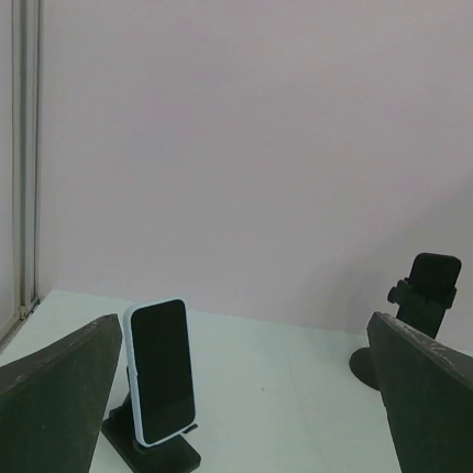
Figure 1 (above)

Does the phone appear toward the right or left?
left
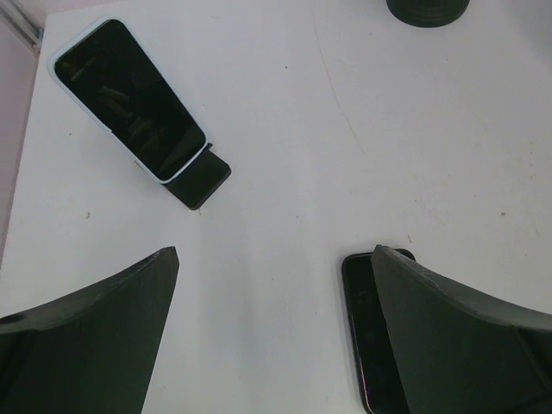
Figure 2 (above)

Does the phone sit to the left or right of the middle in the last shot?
left
